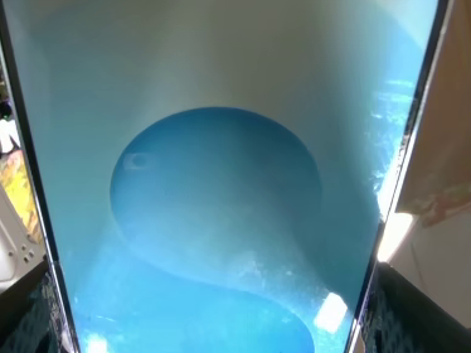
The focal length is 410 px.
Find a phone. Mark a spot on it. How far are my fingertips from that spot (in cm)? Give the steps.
Where the fingertips would meet: pixel (213, 280), depth ~ 9.5 cm
Phone: pixel (218, 59), depth ~ 6.6 cm
Ahead = object depth - fingertip depth = 6.6 - 9.5 = -2.9 cm
Right of the fingertips ~ 0.1 cm
Down from the fingertips ~ -4.6 cm
Total distance = sqrt(ahead**2 + right**2 + down**2) = sqrt((-2.9)**2 + 0.1**2 + (-4.6)**2) = 5.4 cm
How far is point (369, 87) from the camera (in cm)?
6.9
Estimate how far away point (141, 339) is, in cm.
9.2
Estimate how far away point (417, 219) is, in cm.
102.1
